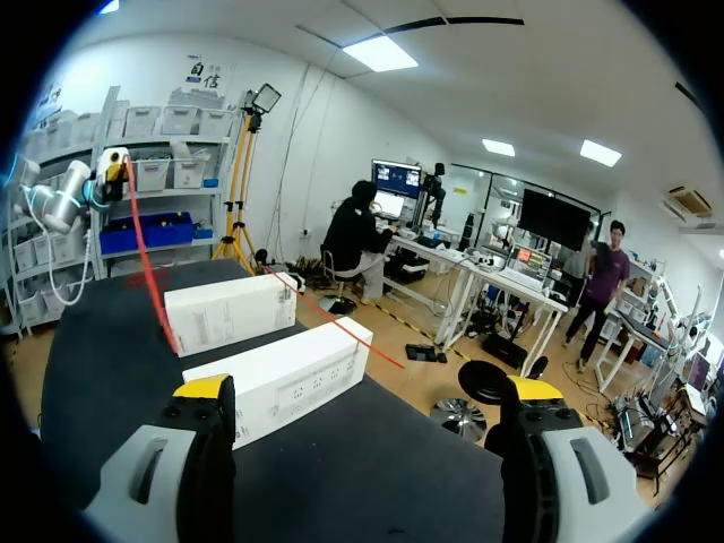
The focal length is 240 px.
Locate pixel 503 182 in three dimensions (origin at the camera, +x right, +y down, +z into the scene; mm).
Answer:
(3275, -2274, 4781)

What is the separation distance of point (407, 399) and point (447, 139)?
4.884 meters

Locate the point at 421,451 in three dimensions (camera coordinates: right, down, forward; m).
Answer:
(0.079, 0.261, 0.279)

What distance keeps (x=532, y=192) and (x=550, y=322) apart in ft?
6.853

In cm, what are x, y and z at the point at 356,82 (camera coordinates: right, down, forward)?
(-15.9, -267.4, 247.1)

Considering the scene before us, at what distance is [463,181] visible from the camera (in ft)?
17.298

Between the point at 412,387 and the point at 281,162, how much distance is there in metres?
2.564

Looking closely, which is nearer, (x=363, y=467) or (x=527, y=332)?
(x=363, y=467)

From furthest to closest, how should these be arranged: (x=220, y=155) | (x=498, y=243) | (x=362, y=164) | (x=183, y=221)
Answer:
(x=362, y=164) → (x=498, y=243) → (x=220, y=155) → (x=183, y=221)

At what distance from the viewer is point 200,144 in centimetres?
148.1

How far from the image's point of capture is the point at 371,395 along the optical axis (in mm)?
381

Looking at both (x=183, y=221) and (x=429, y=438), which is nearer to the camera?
(x=429, y=438)

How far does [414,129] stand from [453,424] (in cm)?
462.9

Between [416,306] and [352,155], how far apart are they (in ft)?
7.414

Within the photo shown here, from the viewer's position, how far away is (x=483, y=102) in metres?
2.136

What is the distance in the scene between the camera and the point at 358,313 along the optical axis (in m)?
2.215

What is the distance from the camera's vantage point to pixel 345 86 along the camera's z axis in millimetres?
2482

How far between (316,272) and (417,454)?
2668 millimetres

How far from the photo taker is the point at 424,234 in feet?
6.445

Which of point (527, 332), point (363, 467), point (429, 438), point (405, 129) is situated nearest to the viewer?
point (363, 467)

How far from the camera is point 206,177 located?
68.11 inches

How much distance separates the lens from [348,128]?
2.859 m

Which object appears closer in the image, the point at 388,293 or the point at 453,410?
the point at 453,410
